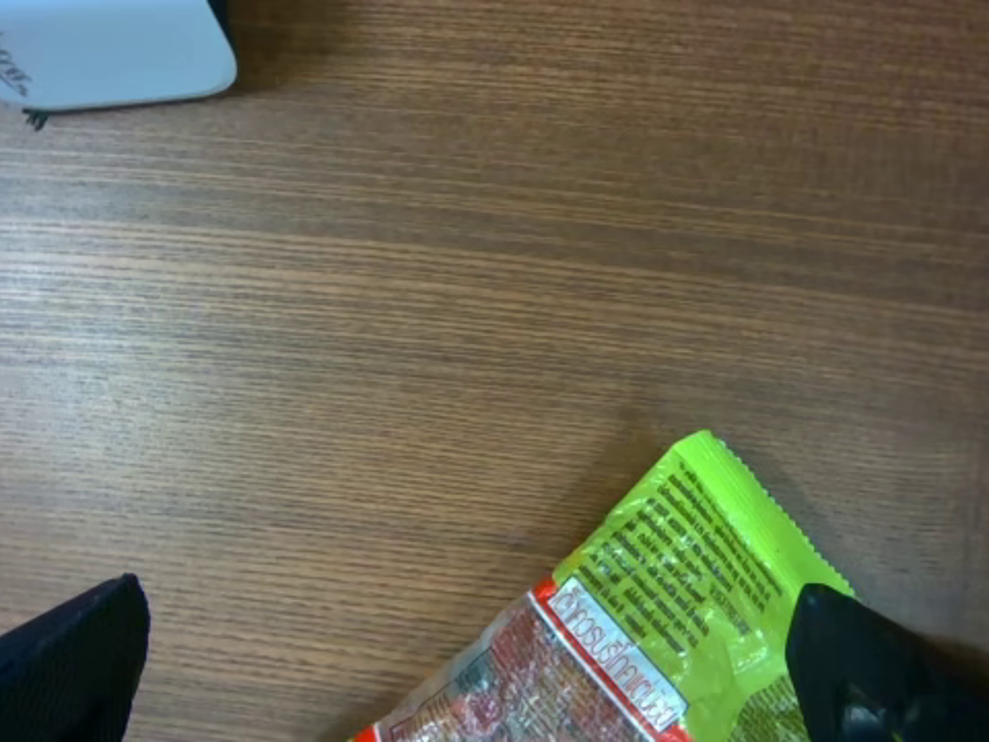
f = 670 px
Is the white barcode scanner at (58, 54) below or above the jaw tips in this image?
above

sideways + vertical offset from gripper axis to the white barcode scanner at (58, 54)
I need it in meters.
0.130 m left / 0.075 m up

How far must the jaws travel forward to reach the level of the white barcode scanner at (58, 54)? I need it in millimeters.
approximately 159 mm

